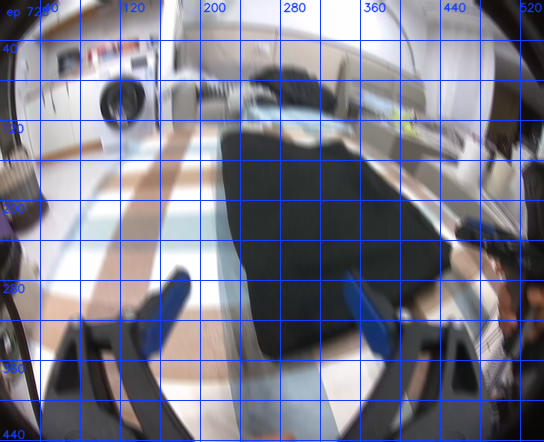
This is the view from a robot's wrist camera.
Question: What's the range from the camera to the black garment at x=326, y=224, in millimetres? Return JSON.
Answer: {"answer_mm": 256}

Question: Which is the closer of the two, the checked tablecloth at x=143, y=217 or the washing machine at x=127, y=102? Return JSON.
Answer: {"answer": "checked tablecloth"}

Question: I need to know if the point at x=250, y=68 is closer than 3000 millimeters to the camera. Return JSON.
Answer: {"answer": true}

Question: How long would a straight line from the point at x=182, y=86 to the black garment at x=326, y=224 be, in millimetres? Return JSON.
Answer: {"answer_mm": 1812}

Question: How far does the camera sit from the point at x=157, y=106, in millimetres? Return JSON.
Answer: {"answer_mm": 1655}

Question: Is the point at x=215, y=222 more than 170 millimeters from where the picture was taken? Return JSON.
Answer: {"answer": true}

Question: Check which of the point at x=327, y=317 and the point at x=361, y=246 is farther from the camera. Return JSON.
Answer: {"answer": "point at x=361, y=246"}

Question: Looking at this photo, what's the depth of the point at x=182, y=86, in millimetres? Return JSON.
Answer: {"answer_mm": 1468}

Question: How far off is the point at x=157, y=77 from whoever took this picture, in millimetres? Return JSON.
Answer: {"answer_mm": 1521}

